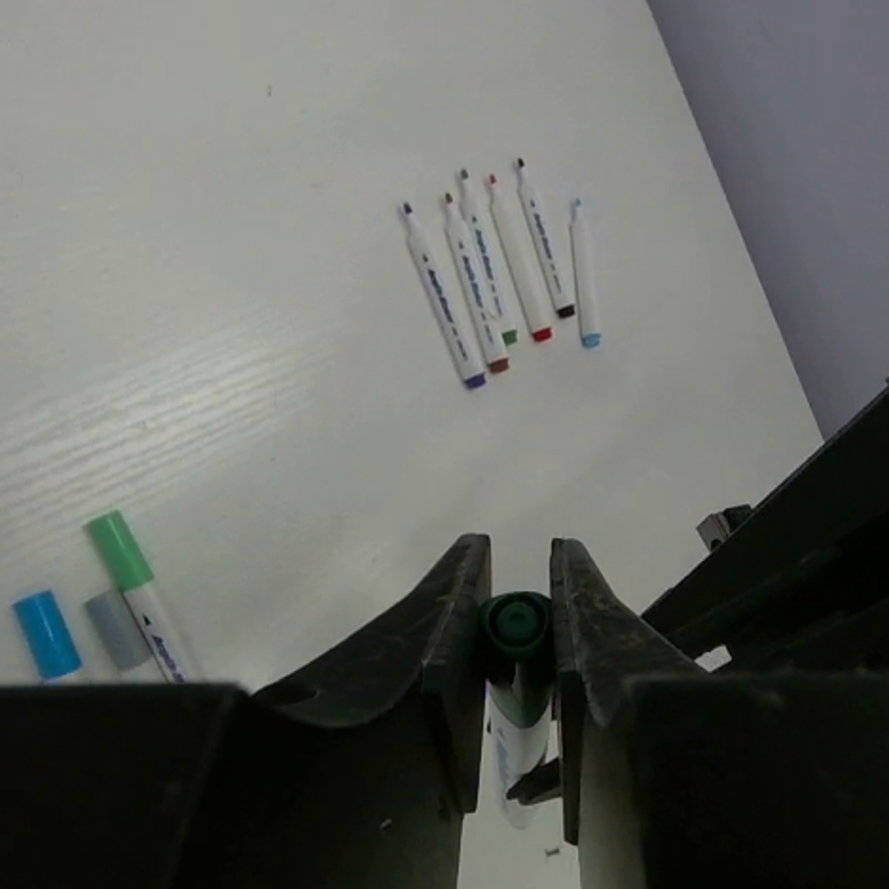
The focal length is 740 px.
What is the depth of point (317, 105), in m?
0.392
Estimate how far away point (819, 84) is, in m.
0.677
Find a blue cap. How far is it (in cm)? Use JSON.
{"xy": [44, 630], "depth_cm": 25.9}
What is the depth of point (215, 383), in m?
0.325
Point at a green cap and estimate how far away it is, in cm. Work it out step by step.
Pixel: (108, 531)
Edge pixels: (101, 516), (137, 586)
Size in the image = √((137 - 101)² + (586 - 516)²) = 79 px
Actual size ≈ 3.0 cm
Distance from the camera = focal length · actual size / size in the image = 740 · 3.0 / 79 = 28.1 cm
